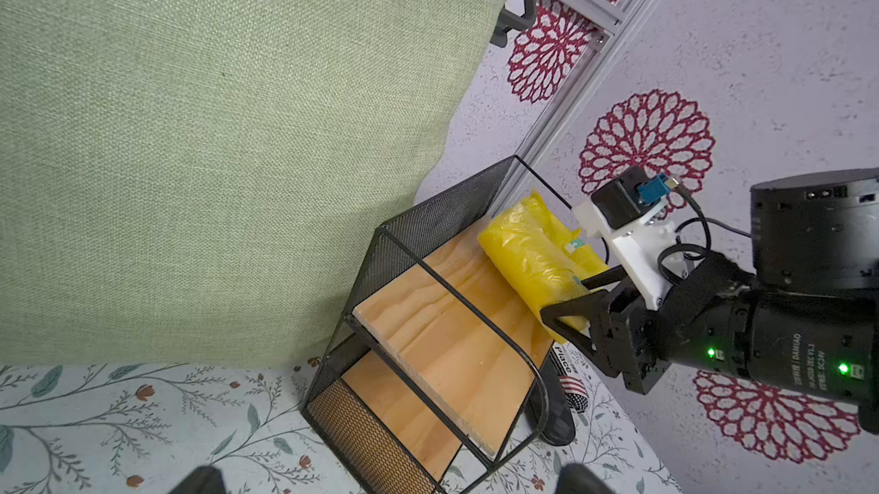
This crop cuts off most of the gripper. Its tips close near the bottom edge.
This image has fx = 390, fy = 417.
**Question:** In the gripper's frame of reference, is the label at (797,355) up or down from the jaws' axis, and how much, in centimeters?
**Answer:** Down: 5.7cm

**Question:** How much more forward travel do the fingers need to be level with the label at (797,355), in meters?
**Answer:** 0.116m

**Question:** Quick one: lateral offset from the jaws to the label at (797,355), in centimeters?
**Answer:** Right: 23.2cm

